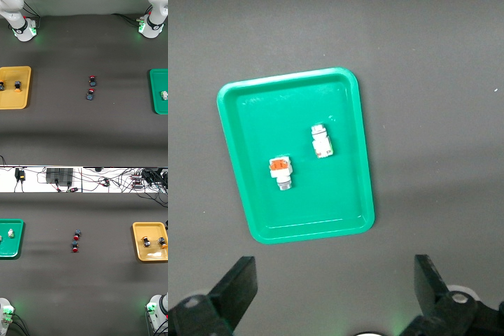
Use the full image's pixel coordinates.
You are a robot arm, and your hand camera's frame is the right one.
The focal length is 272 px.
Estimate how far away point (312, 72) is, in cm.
49.4
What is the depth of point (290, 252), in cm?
61.3
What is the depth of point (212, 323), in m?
0.087
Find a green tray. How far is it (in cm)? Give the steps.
Position in the image: (239, 97)
Edge pixels: (285, 75), (309, 239)
Size in pixels = √((309 - 285)² + (239 - 75)²) = 166 px
Physical size ≈ 33.1 cm
Depth = focal length · physical size / size in pixels = 272 · 33.1 / 166 = 54.2 cm
